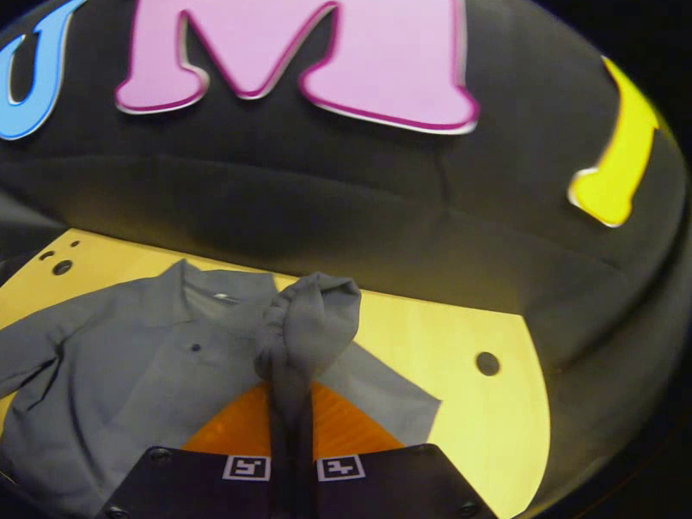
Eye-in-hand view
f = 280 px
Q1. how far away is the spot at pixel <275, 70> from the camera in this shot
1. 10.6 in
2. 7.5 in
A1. 2

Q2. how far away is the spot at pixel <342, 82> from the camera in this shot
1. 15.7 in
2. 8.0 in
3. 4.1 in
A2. 2

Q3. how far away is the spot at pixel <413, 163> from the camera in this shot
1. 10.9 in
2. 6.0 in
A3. 1

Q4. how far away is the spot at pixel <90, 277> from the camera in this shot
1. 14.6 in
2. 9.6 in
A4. 1

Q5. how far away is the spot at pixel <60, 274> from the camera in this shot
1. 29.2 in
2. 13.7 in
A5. 2

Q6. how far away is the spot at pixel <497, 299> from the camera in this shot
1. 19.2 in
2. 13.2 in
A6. 1

